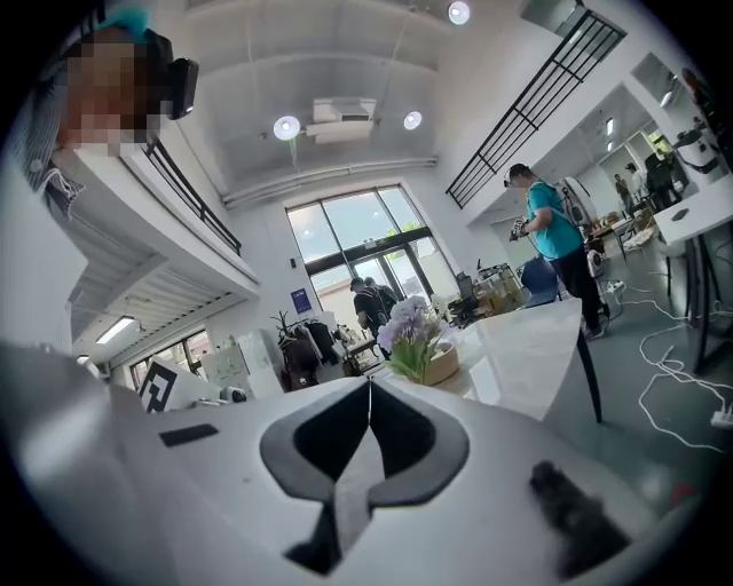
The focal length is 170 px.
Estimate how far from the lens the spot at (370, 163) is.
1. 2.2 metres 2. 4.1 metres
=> 2
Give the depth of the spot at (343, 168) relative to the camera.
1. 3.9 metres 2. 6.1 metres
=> 1
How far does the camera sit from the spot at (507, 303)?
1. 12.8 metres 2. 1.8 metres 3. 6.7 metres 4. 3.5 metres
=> 4
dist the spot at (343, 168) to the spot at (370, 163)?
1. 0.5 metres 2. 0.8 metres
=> 2
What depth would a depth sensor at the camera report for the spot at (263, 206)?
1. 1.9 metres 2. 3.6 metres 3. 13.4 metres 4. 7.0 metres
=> 2
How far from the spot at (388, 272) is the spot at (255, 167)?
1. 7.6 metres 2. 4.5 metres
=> 2
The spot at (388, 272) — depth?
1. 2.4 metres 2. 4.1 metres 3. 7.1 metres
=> 2
